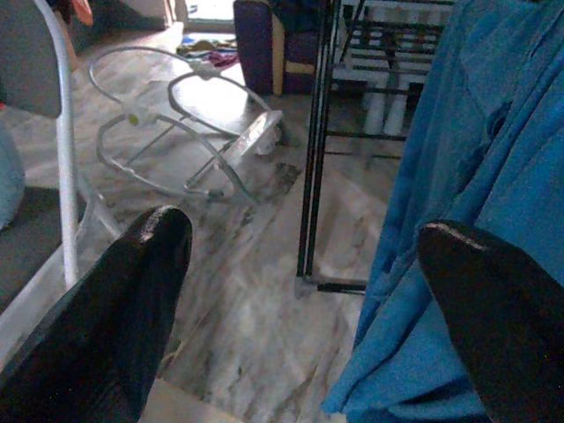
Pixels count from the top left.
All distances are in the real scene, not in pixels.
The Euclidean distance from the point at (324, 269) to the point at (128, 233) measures 910 mm.
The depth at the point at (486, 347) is 72 mm.
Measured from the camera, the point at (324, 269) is 964 mm away.
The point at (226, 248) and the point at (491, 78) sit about 835 mm from each other.
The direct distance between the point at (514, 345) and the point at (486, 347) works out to 9 mm.
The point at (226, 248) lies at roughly 1001 mm from the camera.
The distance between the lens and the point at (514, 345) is 64 mm.
